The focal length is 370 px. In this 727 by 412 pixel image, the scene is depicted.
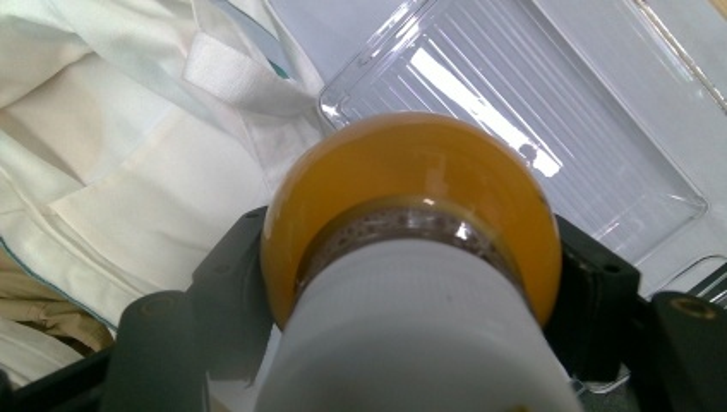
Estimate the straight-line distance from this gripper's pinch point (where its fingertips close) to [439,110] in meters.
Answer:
0.195

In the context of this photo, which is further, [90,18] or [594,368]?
[90,18]

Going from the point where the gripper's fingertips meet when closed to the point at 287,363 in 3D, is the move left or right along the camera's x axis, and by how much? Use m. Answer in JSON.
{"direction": "left", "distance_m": 0.020}

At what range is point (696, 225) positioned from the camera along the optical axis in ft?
0.958

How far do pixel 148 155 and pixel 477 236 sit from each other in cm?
30.7

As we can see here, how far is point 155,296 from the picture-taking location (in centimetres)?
7.0

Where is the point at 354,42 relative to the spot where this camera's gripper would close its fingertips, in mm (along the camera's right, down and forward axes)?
(-15, -130, 163)

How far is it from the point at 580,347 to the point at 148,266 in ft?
0.924

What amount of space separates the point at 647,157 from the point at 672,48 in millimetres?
77

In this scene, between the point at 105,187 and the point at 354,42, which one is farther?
the point at 105,187

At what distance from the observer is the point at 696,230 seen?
0.293 meters

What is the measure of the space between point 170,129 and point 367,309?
29.8 centimetres

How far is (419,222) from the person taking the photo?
70 millimetres

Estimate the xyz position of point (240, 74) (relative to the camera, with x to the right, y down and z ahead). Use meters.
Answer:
(-0.056, -0.061, 0.171)

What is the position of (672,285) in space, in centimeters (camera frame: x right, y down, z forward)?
(25.6, 6.5, 30.4)

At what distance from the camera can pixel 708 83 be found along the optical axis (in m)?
0.267

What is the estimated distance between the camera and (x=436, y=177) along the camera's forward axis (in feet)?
0.243

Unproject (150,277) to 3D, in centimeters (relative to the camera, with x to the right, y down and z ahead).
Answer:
(-15.2, 5.0, 26.6)

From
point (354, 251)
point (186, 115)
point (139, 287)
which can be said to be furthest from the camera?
point (186, 115)

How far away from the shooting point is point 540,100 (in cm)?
27.7

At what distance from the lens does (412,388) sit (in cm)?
4.8

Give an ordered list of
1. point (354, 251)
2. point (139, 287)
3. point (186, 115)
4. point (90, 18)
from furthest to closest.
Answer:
1. point (186, 115)
2. point (139, 287)
3. point (90, 18)
4. point (354, 251)

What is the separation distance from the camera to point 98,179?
1.002 feet

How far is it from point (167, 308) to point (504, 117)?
0.272m

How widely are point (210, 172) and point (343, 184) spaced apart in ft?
0.846

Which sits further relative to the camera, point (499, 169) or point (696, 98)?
point (696, 98)

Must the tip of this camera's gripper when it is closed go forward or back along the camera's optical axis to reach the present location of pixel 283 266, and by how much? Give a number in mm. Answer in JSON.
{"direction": "back", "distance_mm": 33}
